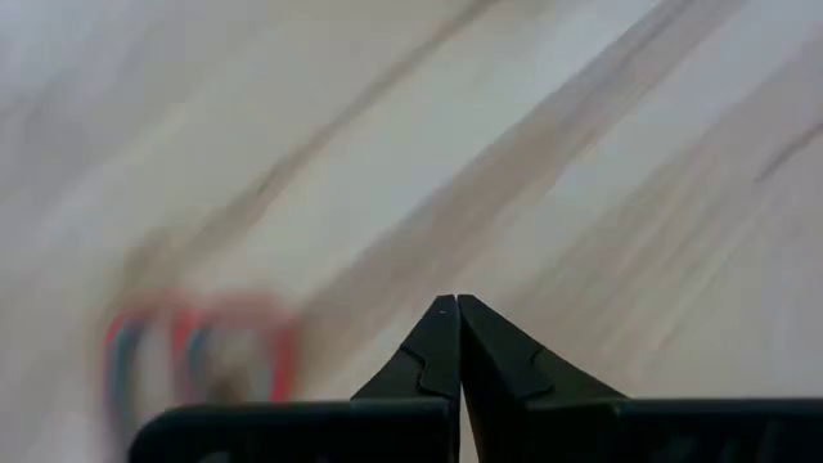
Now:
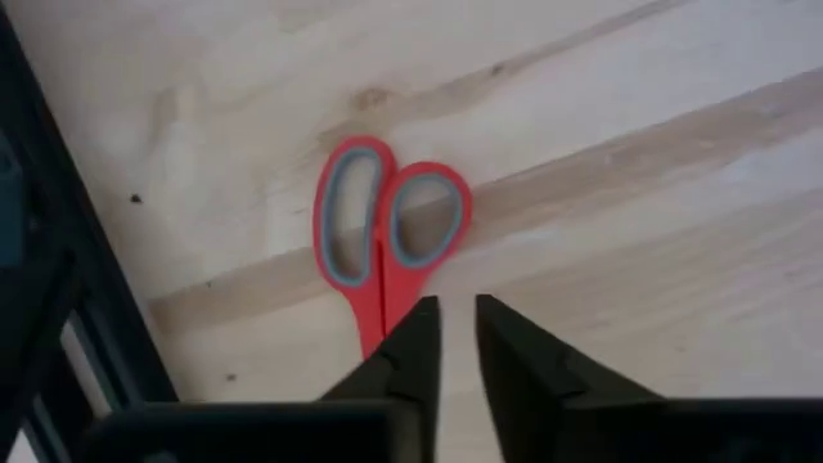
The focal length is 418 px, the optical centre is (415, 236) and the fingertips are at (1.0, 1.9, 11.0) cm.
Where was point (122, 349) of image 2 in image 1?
out of view
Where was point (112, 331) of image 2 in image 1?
out of view
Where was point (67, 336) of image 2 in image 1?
out of view
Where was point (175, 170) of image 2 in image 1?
out of view
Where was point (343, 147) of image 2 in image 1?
[130, 305]
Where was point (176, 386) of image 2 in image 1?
out of view
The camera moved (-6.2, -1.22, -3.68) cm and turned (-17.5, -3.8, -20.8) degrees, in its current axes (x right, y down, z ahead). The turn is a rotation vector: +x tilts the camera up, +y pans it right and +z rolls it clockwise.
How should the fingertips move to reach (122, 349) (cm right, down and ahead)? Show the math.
In image 1: out of view, so can't triangulate
Depth ~ 20.8 cm
Right of the camera = (x - centre x) * depth / focal length = (122 - 415) * 20.8 / 418 = -14.6 cm
Down from the camera = (y - centre y) * depth / focal length = (349 - 236) * 20.8 / 418 = 5.6 cm
From the fingertips = (right, down, depth) - fingertips = (-14.6, 5.6, 20.8) - (1.0, 1.9, 11.0) = (-15.6, 3.7, 9.8) cm
Between the fingers? no
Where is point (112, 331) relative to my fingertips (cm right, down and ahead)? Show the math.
In image 1: out of view, so can't triangulate
Depth ~ 20.6 cm
Right of the camera ~ -15.1 cm
Down from the camera ~ 4.7 cm
From the fingertips = (right, down, depth) - fingertips = (-15.1, 4.7, 20.6) - (1.0, 1.9, 11.0) = (-16.1, 2.8, 9.6) cm
Between the fingers? no
